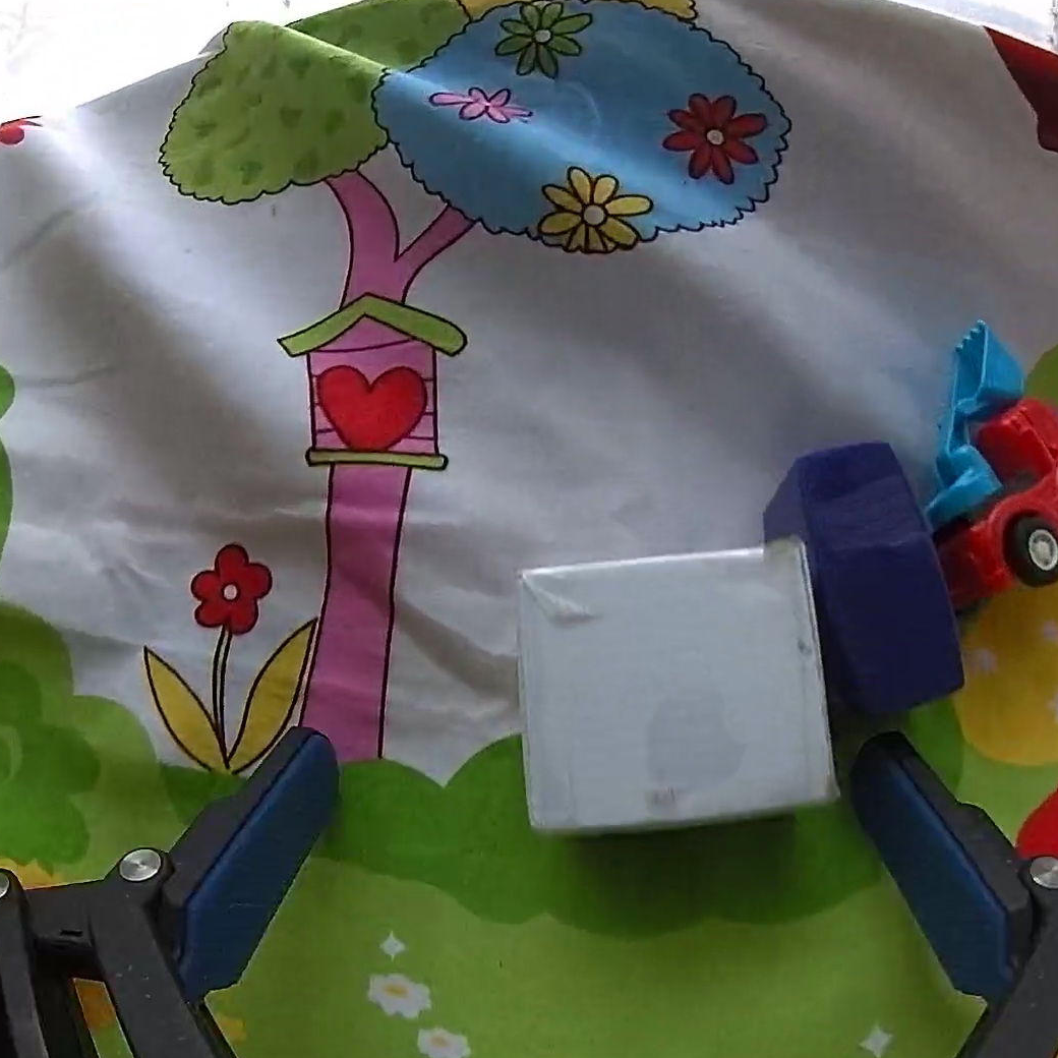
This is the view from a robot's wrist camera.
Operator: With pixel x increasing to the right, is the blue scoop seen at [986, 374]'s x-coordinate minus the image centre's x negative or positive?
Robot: positive
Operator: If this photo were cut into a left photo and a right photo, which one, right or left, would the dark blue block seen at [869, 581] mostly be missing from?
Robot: left
